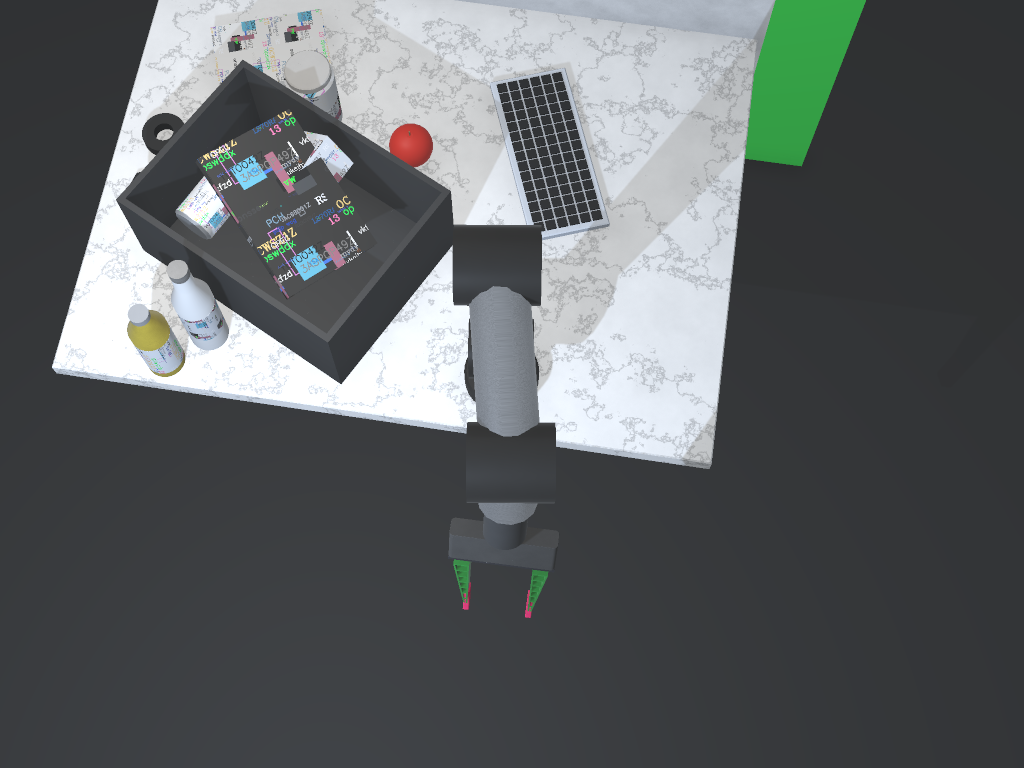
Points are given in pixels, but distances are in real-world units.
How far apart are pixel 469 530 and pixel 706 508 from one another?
148.1cm

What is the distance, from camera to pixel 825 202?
10.779 ft

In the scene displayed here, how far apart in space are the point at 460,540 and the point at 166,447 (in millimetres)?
1607

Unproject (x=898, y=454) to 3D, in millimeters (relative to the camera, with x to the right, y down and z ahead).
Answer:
(844, 154, 3067)

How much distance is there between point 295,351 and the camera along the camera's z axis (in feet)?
7.152

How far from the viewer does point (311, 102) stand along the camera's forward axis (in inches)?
87.45

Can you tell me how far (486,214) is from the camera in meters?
2.277

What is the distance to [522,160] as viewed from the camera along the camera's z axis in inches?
90.38

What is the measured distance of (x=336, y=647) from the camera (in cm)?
291.6

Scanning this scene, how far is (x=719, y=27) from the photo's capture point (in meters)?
2.380

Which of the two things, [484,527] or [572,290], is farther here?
[572,290]

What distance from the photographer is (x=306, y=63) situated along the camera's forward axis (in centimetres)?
220.8

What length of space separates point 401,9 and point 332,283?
1.733 feet

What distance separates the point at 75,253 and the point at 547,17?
138.8cm

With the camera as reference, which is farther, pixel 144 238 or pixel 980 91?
pixel 980 91

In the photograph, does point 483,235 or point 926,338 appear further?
point 926,338

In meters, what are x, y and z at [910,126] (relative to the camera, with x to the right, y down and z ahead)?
(0.953, -0.616, 3.358)
